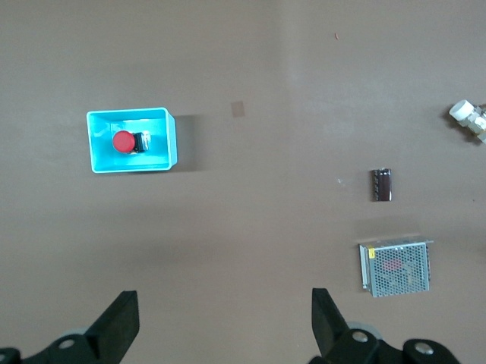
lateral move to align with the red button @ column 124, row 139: left 7.9 inches
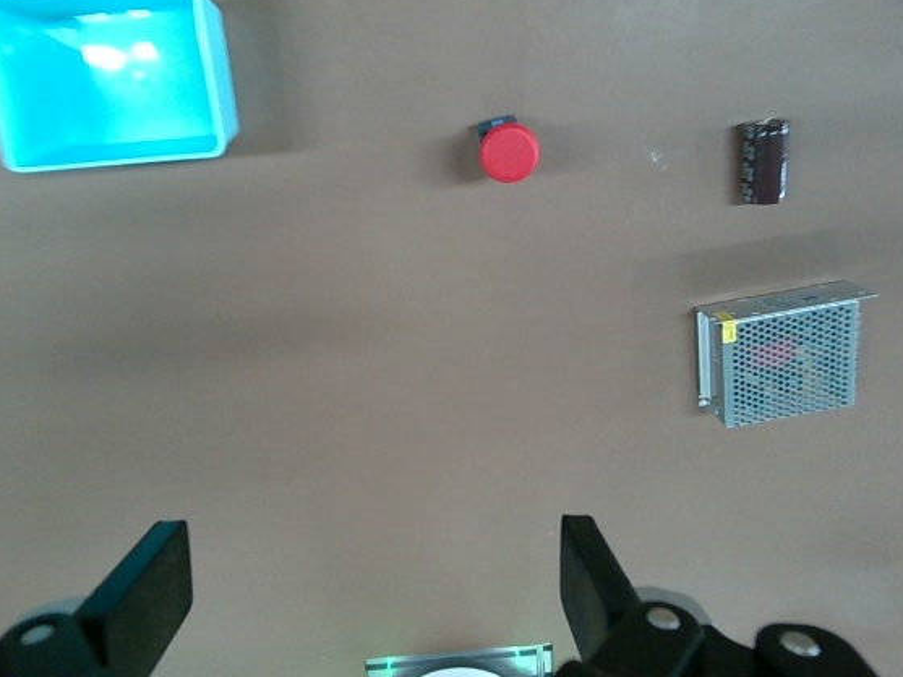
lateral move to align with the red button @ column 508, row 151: right 2.7 inches
